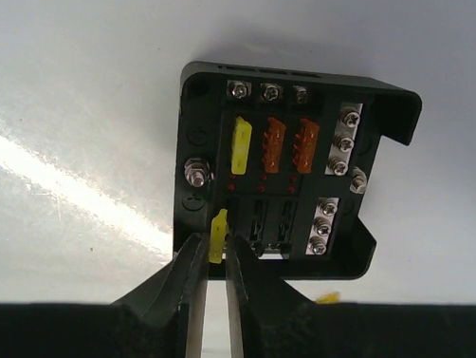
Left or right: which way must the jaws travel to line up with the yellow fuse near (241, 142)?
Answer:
right
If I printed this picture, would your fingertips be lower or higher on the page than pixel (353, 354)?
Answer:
higher
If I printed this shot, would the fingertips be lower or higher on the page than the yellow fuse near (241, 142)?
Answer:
lower
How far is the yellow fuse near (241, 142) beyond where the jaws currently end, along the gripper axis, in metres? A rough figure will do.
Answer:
roughly 0.02 m
